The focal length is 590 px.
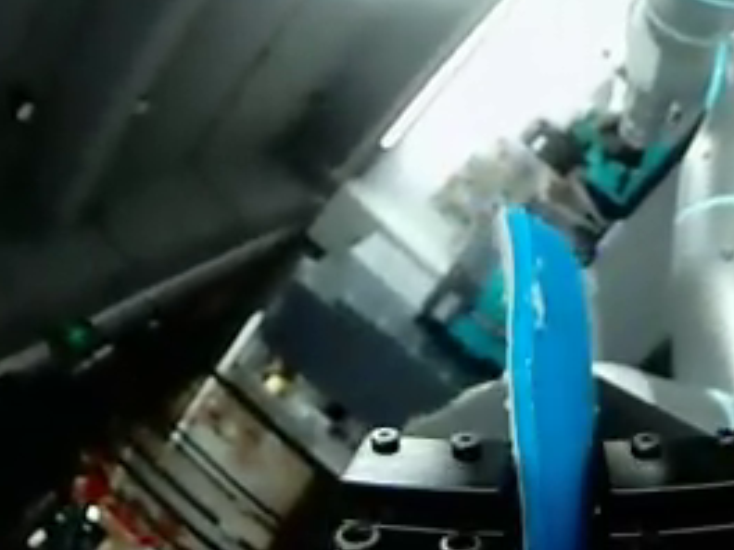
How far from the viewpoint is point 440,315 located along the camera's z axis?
199.6cm

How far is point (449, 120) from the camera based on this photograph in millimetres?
4969

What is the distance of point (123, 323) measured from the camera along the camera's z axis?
4.07 metres

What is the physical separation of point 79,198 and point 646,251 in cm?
326.7

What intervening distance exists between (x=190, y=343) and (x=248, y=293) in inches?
40.07

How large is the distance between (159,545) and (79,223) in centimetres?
217.1

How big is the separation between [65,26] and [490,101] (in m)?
3.50

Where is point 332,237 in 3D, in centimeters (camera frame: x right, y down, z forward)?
(-35.0, -36.3, 590.9)

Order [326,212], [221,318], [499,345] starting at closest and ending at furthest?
[499,345]
[221,318]
[326,212]

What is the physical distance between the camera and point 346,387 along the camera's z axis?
1.97m

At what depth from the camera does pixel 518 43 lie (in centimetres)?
443.0

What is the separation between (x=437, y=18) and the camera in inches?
179.23

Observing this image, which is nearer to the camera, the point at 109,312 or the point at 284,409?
the point at 109,312

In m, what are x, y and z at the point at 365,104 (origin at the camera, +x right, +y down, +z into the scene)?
(-0.046, -1.509, 5.144)

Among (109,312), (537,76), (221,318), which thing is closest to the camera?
(109,312)

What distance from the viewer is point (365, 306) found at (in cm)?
191.8

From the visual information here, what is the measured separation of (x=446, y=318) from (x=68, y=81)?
2296mm

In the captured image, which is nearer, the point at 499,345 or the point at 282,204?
the point at 499,345

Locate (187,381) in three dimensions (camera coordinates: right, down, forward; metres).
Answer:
(-1.430, 0.848, 4.411)

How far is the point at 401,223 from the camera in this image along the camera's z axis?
5.54 m

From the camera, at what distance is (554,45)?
4310 mm

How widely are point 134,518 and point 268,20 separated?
9.910ft
